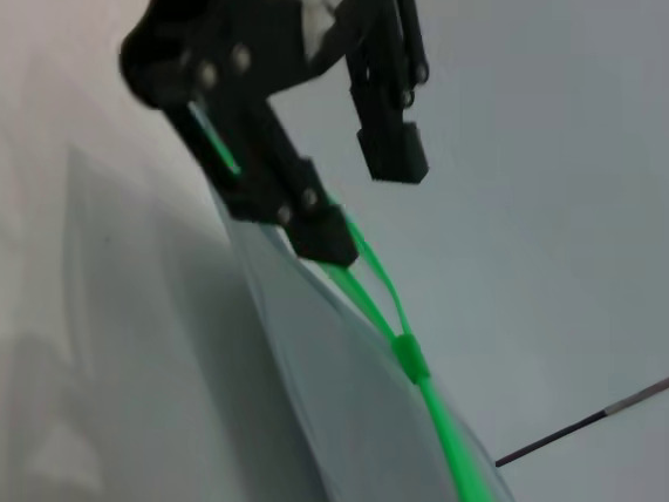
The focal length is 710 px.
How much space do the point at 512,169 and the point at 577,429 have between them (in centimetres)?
17.3

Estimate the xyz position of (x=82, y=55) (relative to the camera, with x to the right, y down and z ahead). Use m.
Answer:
(-0.143, -0.111, 0.412)

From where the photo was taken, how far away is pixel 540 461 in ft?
1.47

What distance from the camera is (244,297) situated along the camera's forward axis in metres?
0.41

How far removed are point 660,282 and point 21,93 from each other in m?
0.36

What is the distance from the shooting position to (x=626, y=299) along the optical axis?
0.43 metres

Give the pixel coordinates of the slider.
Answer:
[410, 357]

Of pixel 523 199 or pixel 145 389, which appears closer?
pixel 145 389

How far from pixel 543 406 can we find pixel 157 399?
25.4 centimetres

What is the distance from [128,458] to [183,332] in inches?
3.09

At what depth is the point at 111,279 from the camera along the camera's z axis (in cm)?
33.3

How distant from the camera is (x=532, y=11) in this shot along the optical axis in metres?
0.48

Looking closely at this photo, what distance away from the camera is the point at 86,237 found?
336mm

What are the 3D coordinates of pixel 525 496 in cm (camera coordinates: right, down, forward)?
(12.2, 15.7, 45.2)

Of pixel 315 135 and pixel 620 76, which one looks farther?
pixel 315 135

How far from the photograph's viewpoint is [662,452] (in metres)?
0.41

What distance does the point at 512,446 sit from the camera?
45.9 centimetres

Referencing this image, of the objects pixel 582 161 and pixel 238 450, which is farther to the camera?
pixel 582 161
